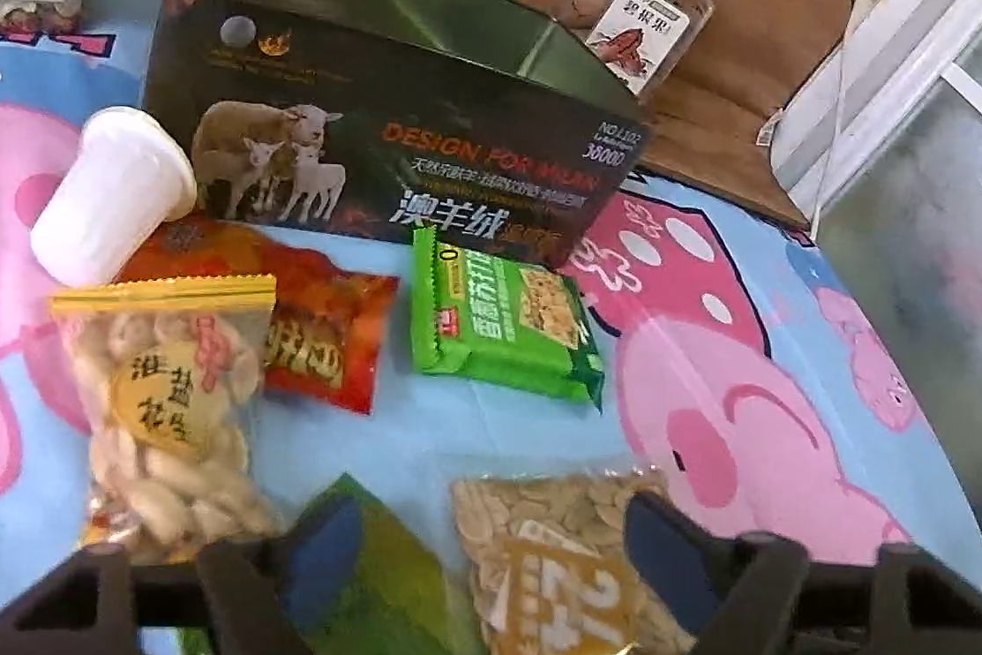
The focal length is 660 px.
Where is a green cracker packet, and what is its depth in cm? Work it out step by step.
Position in the image: (505, 319)
Edges: (410, 298), (591, 333)
Span in pixels = sqrt((591 - 410)**2 + (333 - 298)**2) = 184 px
Real span ~ 7.1 cm
Depth = focal length * real span / span in pixels = 660 * 7.1 / 184 = 25.5 cm
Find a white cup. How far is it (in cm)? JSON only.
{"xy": [116, 195], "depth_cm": 16.3}
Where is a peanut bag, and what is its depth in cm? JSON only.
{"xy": [169, 417], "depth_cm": 13.6}
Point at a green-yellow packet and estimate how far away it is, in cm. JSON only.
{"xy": [390, 593], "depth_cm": 16.1}
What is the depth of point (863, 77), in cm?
59.4
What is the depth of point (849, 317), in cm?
51.0
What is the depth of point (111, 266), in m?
0.172
